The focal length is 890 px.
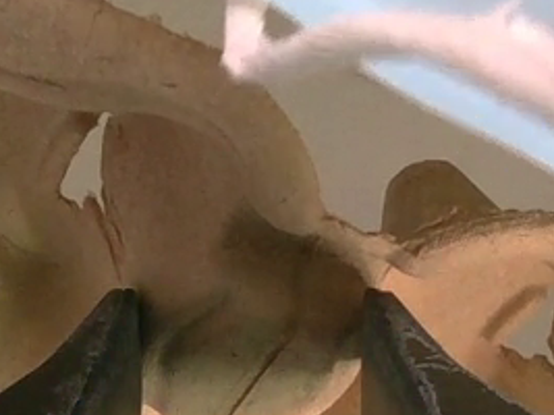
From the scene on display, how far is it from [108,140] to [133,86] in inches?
1.00

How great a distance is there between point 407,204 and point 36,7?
6.4cm

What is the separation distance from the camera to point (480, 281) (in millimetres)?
149

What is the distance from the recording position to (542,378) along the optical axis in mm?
185

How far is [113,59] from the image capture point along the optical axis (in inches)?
4.26

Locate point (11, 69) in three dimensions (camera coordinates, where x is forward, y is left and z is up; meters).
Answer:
(0.109, 0.033, 0.017)

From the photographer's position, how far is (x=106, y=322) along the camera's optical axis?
4.88 inches

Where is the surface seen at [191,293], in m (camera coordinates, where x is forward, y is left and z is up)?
(0.138, 0.013, -0.013)

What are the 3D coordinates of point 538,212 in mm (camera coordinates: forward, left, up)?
(137, -40, -1)

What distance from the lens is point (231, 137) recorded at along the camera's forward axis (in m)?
0.118

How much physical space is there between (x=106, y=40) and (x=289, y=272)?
0.154 feet

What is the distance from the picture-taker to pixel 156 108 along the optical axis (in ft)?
0.376

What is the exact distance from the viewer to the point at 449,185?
0.456 ft

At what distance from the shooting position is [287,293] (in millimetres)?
137

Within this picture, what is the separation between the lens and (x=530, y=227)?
5.31 inches
